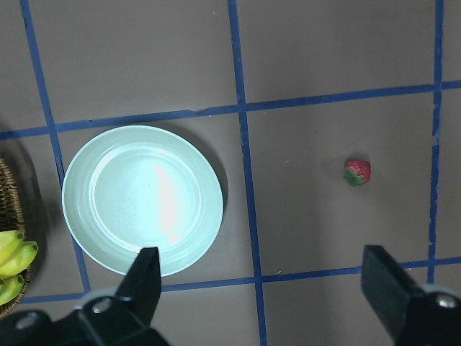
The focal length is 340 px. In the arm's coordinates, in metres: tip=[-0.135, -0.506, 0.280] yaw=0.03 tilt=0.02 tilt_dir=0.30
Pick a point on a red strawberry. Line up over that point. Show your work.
Red strawberry: pixel (357, 171)
Spot straight below the gripper: (246, 159)
Offset right in the picture ~ 0.134 m
Offset up in the picture ~ -0.013 m
Picture right, in the arm's axes = (cos(yaw), sin(yaw)) = (cos(0.03), sin(0.03)) = (1.000, 0.030)
Picture up, in the arm's axes = (-sin(yaw), cos(yaw)) = (-0.030, 1.000)
Move = offset right * picture right + offset up * picture up = 0.134 * (1.000, 0.030) + (-0.013) * (-0.030, 1.000) = (0.134, -0.009) m
Target = tip + move = (-0.135, -0.506) + (0.134, -0.009) = (-0.001, -0.515) m
Length of the move = sqrt(0.134**2 + (-0.009)**2) = 0.134 m
Already lined up (within 0.02 m)? 0.134 >= 0.02, so no
